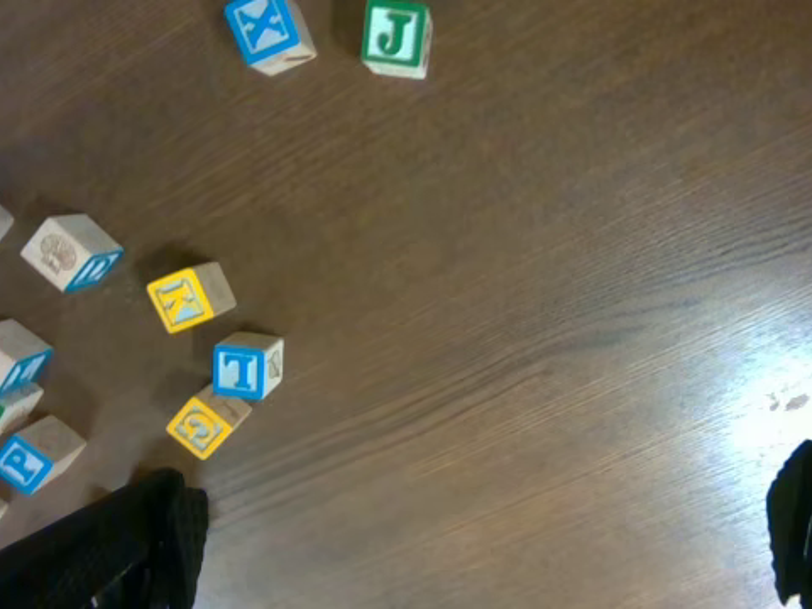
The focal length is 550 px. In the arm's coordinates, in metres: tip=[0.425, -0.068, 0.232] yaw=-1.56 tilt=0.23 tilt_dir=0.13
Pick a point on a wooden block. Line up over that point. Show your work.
Wooden block: at (2, 356)
Spot straight below the gripper: (472, 283)
Error right in the image: about -0.276 m
Error up in the image: about -0.040 m
Image right, in the arm's axes = (cos(yaw), sin(yaw)) = (cos(-1.56), sin(-1.56)) = (0.011, -1.000)
Image up, in the arm's axes = (-sin(yaw), cos(yaw)) = (1.000, 0.011)
Move = error right * image right + error up * image up = -0.276 * (0.011, -1.000) + (-0.040) * (1.000, 0.011) = (-0.043, 0.276) m
Goal = tip + move = (0.425, -0.068) + (-0.043, 0.276) = (0.382, 0.208) m
Length of the move = sqrt((-0.043)^2 + 0.276^2) = 0.279 m
Lined up to begin with (within 0.02 m)? 0.279 >= 0.02, so no
